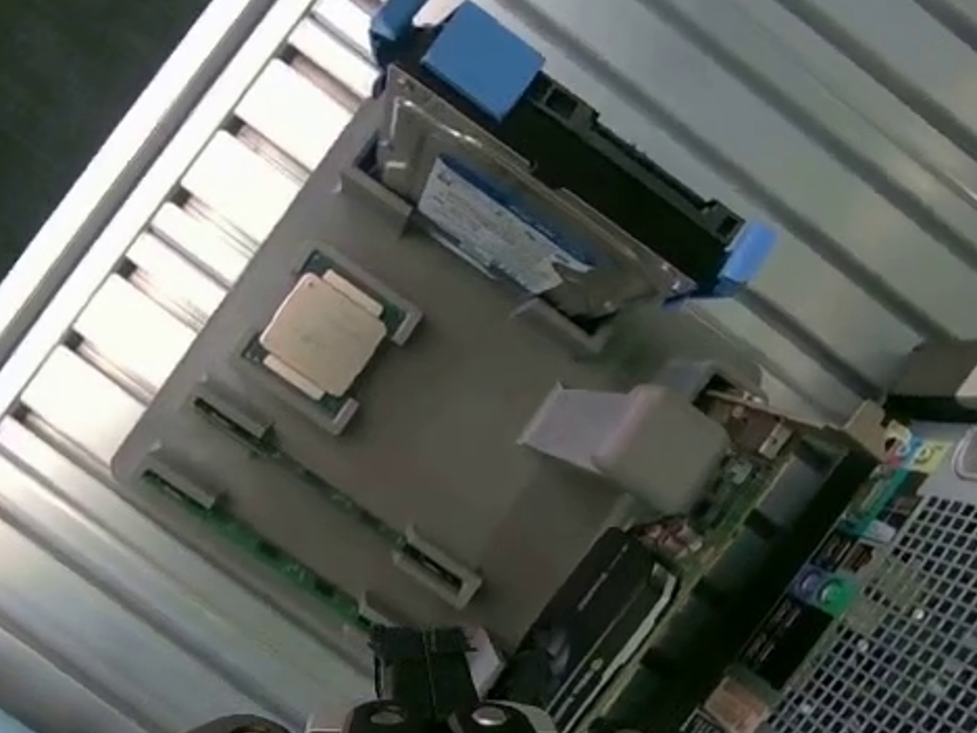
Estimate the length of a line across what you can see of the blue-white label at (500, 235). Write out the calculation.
Actual size: about 5.8 cm
Edges: (428, 182), (561, 280)
Size in the image = sqrt((561 - 428)^2 + (280 - 182)^2) = 165 px
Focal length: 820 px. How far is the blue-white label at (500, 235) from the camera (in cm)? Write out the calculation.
Distance = focal length * actual size / size in the image = 820 * 5.8 / 165 = 28.8 cm
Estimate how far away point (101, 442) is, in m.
0.37
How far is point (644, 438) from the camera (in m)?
0.23
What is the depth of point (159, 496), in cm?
36.5
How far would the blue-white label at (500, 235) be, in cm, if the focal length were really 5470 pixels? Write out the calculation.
Distance = focal length * actual size / size in the image = 5470 * 5.8 / 165 = 192.3 cm
